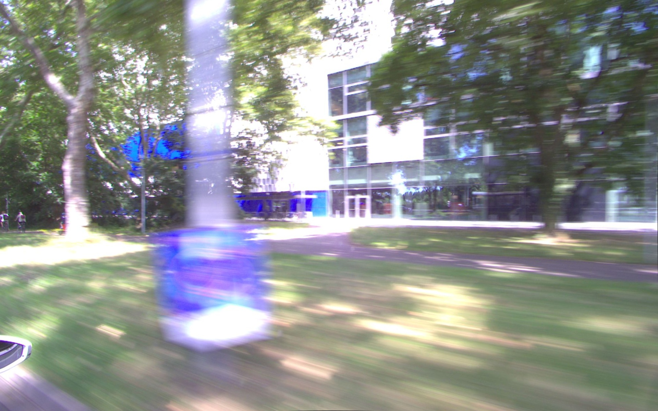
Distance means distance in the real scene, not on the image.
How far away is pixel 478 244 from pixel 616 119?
29.6ft

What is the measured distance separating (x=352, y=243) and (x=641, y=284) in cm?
1056

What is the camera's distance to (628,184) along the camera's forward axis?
1538 centimetres

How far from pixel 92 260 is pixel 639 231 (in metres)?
25.9

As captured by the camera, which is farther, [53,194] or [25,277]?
[53,194]

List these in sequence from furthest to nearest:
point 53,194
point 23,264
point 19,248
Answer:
1. point 53,194
2. point 19,248
3. point 23,264

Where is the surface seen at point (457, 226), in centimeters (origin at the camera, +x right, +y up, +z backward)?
(897, -101, -2356)

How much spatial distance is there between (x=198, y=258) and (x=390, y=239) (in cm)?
1528

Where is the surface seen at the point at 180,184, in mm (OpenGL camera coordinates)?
(-10661, 1912, -24048)

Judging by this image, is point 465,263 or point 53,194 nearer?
point 465,263

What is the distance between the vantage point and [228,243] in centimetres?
256

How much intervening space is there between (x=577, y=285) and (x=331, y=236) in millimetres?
13648

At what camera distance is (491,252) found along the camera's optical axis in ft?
38.7

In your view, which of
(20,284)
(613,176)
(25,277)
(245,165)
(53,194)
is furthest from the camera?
(53,194)

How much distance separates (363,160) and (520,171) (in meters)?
28.9

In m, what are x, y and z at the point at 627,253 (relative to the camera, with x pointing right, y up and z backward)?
(9.80, -1.32, -11.07)

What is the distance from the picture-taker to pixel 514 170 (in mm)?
17174

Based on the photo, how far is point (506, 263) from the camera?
31.8 ft

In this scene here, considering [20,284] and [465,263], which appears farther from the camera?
[465,263]

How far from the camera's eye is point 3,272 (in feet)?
24.0

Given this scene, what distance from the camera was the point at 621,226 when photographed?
21779 mm

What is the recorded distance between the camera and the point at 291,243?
15.8 m

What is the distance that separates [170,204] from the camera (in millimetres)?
29254
